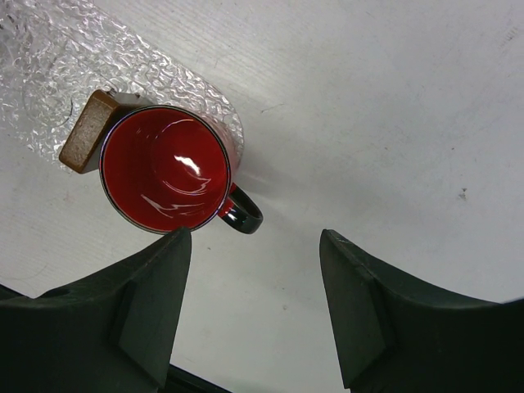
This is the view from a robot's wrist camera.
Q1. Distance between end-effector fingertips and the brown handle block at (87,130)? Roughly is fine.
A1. Estimated at 0.15 m.

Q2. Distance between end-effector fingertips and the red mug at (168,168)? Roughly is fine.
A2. Estimated at 0.17 m.

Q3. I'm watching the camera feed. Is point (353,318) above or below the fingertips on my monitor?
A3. In the camera image, point (353,318) is below the fingertips.

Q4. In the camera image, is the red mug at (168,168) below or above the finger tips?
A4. The red mug at (168,168) appears above the finger tips in the camera image.

